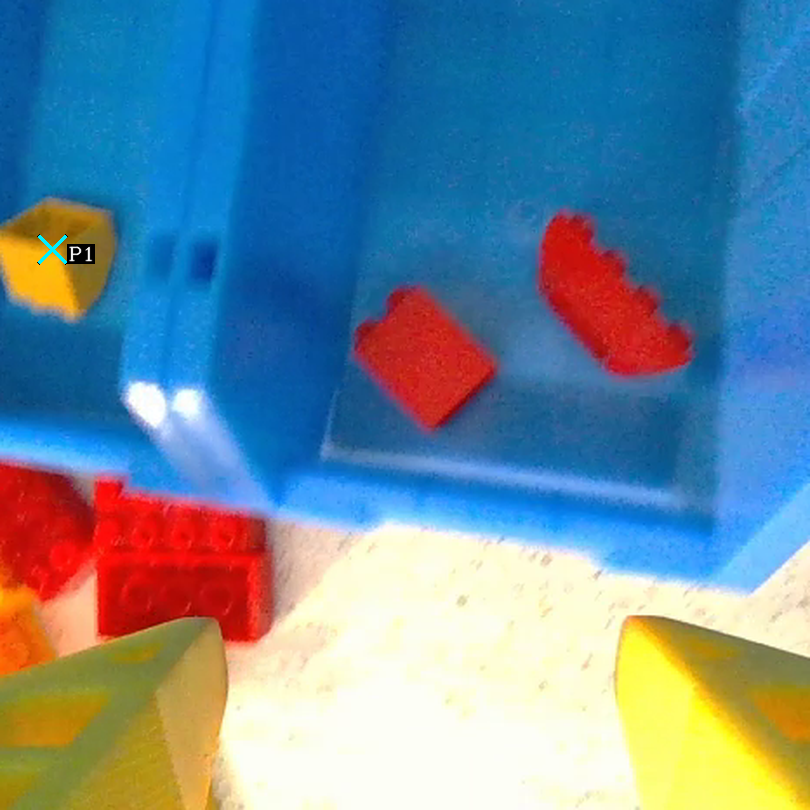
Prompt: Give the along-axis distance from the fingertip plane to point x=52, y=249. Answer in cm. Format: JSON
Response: {"answer_cm": 18.3}

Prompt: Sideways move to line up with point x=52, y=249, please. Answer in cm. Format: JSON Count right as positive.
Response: {"right_cm": -13.6}

